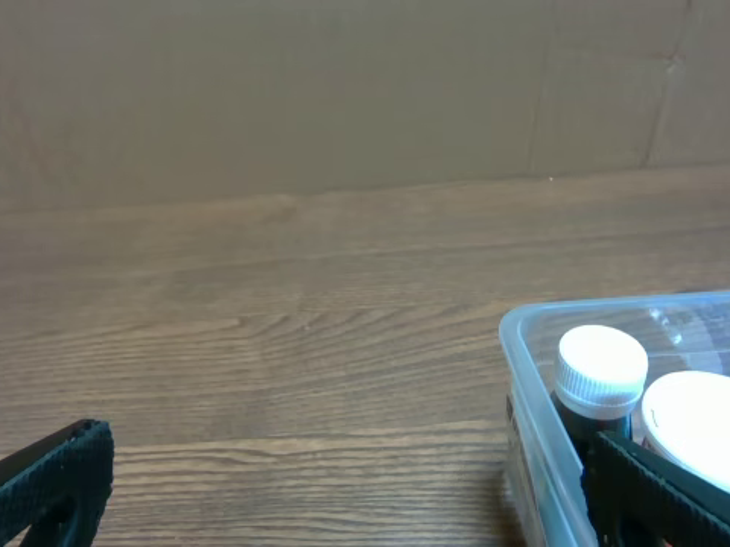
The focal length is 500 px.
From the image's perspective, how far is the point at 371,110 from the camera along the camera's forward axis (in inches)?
22.01

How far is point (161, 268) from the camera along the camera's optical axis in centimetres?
46.6

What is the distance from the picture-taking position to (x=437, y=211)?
53.9 cm

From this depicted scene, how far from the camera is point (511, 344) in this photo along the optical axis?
0.693ft

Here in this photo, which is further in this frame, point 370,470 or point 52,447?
point 370,470

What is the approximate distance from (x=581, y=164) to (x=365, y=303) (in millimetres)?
370

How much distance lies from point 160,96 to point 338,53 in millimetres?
200

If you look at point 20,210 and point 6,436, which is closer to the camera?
point 6,436

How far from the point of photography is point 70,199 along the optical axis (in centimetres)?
58.9

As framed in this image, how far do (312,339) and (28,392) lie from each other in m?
0.199

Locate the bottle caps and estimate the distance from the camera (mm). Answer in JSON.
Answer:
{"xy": [603, 369], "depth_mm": 173}

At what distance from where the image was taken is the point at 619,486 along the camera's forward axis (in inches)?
3.37

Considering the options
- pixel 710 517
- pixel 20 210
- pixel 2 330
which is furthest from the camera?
pixel 20 210

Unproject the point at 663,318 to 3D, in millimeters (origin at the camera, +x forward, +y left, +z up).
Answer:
(233, -139, -21)

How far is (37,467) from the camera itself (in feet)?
0.234

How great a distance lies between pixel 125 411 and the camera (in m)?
0.313

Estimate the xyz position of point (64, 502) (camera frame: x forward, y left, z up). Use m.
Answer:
(0.079, 0.049, -0.038)

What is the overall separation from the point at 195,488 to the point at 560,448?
0.194 m
